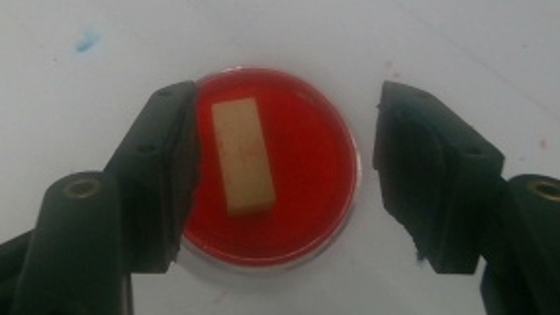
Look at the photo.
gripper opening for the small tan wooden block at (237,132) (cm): 1.5
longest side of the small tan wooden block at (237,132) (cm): 3.8
